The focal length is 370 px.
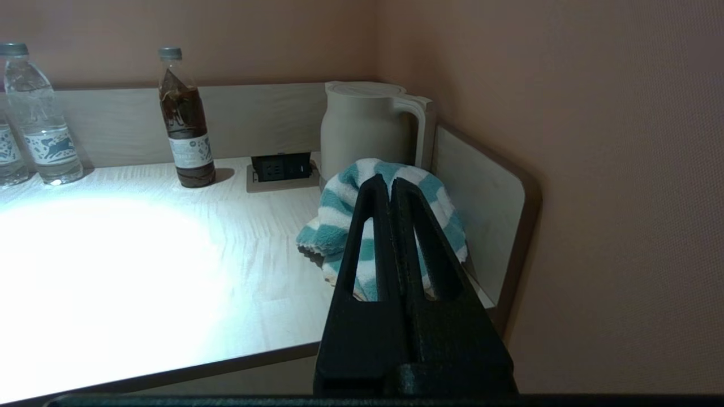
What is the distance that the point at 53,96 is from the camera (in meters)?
0.604

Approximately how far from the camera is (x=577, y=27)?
28.8 centimetres

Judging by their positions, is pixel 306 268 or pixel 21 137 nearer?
pixel 306 268

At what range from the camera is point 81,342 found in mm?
351

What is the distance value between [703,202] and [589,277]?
0.110 metres

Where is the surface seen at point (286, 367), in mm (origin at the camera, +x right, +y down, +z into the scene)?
(-76, 162, 361)

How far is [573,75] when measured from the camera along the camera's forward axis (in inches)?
11.68

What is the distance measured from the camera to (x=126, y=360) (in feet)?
1.098

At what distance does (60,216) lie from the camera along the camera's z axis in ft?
1.814

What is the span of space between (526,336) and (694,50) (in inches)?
11.75

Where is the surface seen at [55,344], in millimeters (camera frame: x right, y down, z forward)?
(-298, 135, 349)

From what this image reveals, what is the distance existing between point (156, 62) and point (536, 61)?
658mm

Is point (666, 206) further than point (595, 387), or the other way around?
point (595, 387)

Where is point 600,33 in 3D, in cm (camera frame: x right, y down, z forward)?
(17.9, -13.0, 27.0)

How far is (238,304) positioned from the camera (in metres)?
0.402

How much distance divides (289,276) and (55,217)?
399 millimetres

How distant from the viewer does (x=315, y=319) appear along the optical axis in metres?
0.386

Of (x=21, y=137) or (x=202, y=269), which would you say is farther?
(x=21, y=137)

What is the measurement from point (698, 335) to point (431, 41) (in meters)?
0.443

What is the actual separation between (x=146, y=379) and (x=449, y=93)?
1.525 feet

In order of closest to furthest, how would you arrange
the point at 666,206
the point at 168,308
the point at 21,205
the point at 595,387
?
1. the point at 666,206
2. the point at 595,387
3. the point at 168,308
4. the point at 21,205

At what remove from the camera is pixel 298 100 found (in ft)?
2.441

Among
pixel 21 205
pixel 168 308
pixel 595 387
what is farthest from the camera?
pixel 21 205
